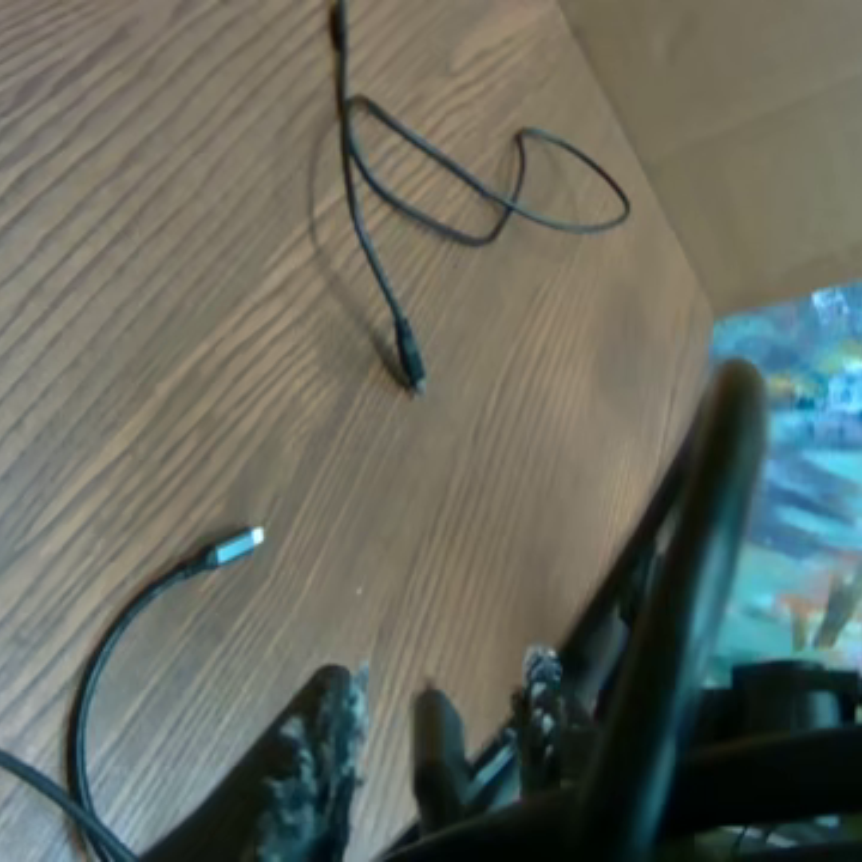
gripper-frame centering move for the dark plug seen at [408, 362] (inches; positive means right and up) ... (-0.9, -3.3)
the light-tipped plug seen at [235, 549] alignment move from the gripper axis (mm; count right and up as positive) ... (-92, -122)
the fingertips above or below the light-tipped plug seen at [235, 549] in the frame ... below
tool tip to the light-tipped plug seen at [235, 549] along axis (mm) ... 210
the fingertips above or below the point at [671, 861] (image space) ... above
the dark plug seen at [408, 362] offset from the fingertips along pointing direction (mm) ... 338
